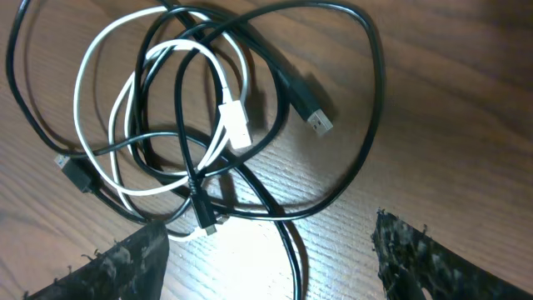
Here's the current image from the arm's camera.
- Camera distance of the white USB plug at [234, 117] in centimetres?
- The white USB plug at [234, 117] is at a depth of 15.7 cm.
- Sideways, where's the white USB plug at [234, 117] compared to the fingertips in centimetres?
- The lateral offset of the white USB plug at [234, 117] from the gripper fingertips is 1.7 cm to the left.
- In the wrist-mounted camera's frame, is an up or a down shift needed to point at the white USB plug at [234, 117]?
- In the gripper's camera frame, the direction toward the white USB plug at [234, 117] is up.
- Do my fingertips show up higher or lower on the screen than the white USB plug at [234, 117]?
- In the image, the fingertips appear lower than the white USB plug at [234, 117].
